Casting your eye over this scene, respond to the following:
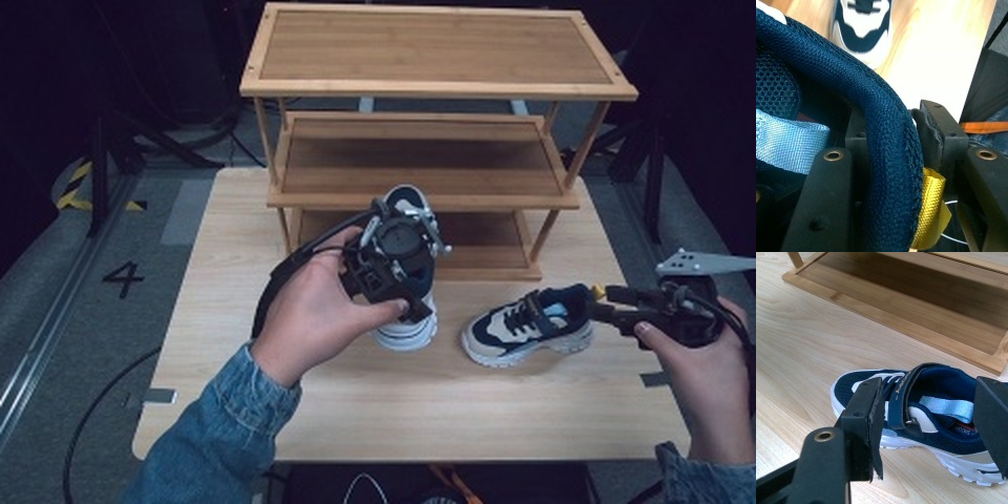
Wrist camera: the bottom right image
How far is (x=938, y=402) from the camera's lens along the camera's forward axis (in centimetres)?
22.5

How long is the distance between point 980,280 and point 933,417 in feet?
1.05

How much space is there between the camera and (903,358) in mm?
337

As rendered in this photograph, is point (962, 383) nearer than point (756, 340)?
Yes

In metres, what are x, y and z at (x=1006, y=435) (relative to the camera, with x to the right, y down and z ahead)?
(0.041, 0.019, 0.071)

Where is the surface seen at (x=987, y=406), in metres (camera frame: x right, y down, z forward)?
(0.041, 0.011, 0.085)

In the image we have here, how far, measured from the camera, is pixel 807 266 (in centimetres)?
50.7

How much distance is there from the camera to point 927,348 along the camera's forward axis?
13.33 inches

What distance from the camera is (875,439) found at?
82 mm

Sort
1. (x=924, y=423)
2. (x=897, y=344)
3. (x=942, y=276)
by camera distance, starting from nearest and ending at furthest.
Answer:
(x=924, y=423) < (x=897, y=344) < (x=942, y=276)

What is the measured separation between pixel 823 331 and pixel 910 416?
26.4 cm

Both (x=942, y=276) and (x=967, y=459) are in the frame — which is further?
(x=942, y=276)

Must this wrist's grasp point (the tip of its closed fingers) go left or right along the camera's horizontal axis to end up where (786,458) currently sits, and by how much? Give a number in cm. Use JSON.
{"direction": "left", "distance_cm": 13.6}

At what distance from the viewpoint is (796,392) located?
341 mm

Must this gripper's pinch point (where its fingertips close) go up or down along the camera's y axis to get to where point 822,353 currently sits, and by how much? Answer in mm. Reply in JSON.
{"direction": "up", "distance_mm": 45}

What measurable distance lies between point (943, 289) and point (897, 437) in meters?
0.28

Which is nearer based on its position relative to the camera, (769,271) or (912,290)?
(912,290)

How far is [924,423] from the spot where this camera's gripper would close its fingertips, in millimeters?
84

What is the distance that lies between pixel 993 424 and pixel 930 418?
0.10m

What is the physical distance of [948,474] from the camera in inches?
9.48

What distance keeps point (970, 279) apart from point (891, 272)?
15.2cm

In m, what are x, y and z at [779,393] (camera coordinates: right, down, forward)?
(-0.144, 0.022, 0.345)

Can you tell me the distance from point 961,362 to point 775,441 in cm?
26.6

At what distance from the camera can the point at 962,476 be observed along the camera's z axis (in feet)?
0.78

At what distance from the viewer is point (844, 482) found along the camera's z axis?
5.3 centimetres

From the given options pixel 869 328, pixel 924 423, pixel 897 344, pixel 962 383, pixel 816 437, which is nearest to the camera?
pixel 816 437

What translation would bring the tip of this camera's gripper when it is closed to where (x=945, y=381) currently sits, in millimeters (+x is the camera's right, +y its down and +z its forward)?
(40, -3, 109)
